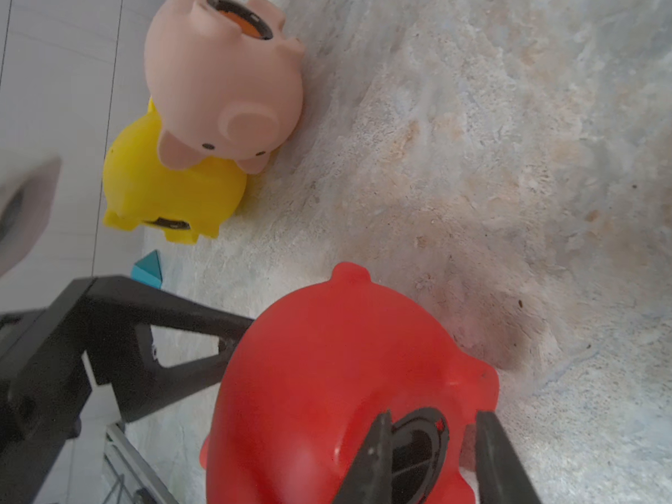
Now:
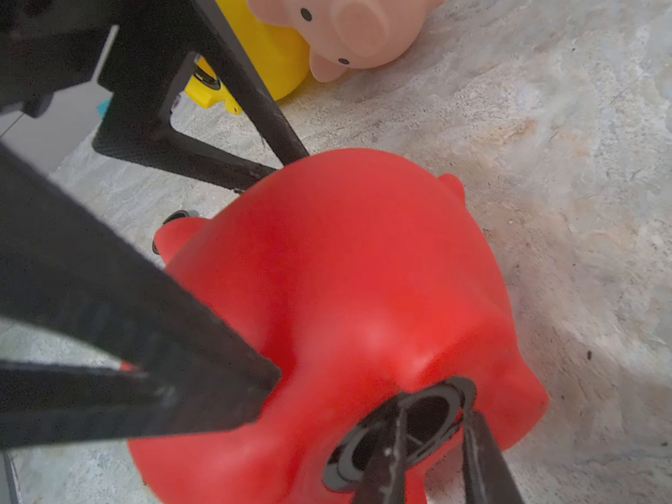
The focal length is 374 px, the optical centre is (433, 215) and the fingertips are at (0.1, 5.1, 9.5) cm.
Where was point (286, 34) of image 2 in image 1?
[208, 163]
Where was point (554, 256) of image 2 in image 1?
[471, 235]
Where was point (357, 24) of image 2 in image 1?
[247, 129]
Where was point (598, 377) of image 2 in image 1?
[532, 317]
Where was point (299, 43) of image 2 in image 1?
[221, 161]
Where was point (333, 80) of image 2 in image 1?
[266, 165]
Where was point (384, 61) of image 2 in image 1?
[291, 130]
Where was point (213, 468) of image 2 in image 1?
out of view
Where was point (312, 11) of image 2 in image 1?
[211, 142]
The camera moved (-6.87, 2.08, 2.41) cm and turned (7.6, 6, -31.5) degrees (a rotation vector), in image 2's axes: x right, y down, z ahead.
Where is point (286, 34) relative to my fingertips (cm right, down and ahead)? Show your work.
In image 1: (208, 163)
Lens distortion: small
Corrected for the turn = (208, 163) rotated by (-7.6, -6, 31.5) degrees = (212, 85)
Shift in x = 212 - 286 = -74 px
Pixels from centre = 212 - 433 = -221 px
Depth = (focal length * move right - pixels from centre * move ahead) / shift = (374 * (-6.87) - (-221) * 2.41) / (-74) = (-2569.38 - (-532.61)) / (-74) = -2036.77 / (-74) = 27.5 cm
Right of the camera: about -10.9 cm
Down from the camera: about -12.5 cm
From the fingertips = (right, down, depth) - fingertips = (-10.9, -12.5, 27.5) - (0.1, 5.1, 9.5) = (-11.0, -17.6, 18.0) cm
Would closing now pinch that exact spot? no
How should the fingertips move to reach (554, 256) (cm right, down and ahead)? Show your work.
In image 1: (471, 235)
Lens distortion: small
Corrected for the turn = (471, 235) rotated by (-7.6, -6, 31.5) degrees = (404, 290)
Shift in x = 404 - 554 = -150 px
Pixels from centre = 404 - 433 = -29 px
Depth = (focal length * move right - pixels from centre * move ahead) / shift = (374 * (-6.87) - (-29) * 2.41) / (-150) = (-2569.38 - (-69.89)) / (-150) = -2499.49 / (-150) = 16.7 cm
Right of the camera = (x - centre x) * depth / focal length = (554 - 433) * 16.7 / 374 = 5.4 cm
Down from the camera = (y - centre y) * depth / focal length = (256 - 215) * 16.7 / 374 = 1.8 cm
From the fingertips = (right, down, depth) - fingertips = (5.4, 1.8, 16.7) - (0.1, 5.1, 9.5) = (5.3, -3.3, 7.2) cm
Would closing now pinch that exact spot? no
